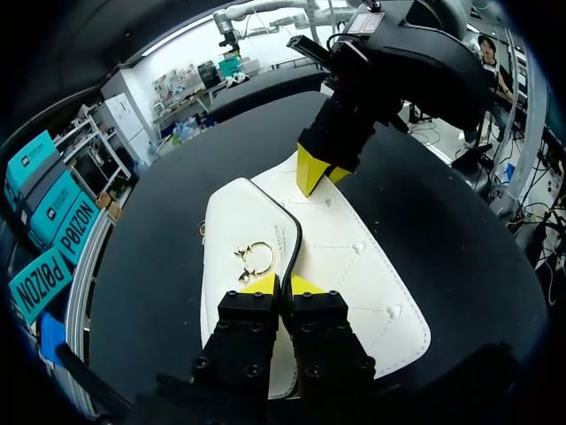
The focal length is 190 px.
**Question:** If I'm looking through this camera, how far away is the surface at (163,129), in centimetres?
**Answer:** Roughly 368.7 cm from the viewpoint.

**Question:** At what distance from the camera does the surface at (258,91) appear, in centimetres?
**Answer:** Somewhere near 85.3 cm.

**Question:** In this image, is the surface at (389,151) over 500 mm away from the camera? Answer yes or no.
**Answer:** no

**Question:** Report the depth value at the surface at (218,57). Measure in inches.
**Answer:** Close to 127.6 in.

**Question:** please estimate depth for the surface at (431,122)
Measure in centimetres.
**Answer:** I'd say 160.5 cm.

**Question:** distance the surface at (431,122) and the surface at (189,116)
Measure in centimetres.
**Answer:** Around 490.1 cm, point to point.

